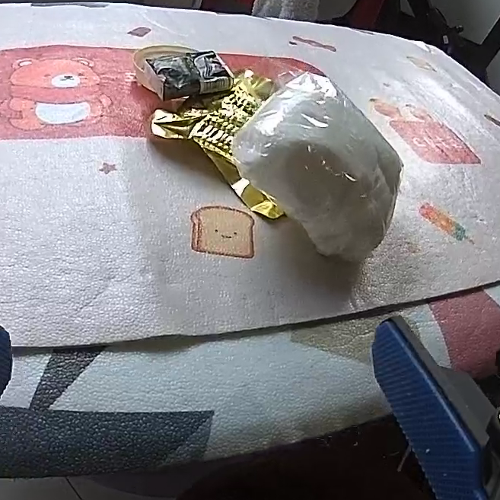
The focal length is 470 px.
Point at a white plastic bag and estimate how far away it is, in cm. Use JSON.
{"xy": [307, 149], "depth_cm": 25.0}
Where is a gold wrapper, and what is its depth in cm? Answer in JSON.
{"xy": [211, 122], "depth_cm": 35.2}
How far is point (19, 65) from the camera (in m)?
0.426
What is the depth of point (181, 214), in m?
0.297
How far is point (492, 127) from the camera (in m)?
0.502
